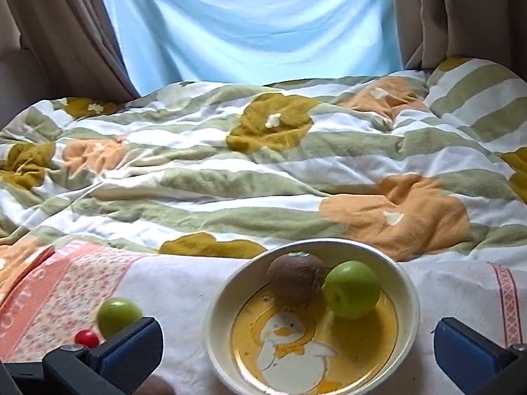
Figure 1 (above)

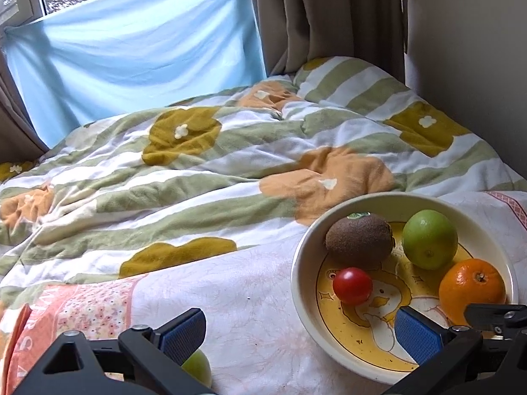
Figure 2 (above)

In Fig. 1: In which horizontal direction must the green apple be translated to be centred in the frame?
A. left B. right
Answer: A
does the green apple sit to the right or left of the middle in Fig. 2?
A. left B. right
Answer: B
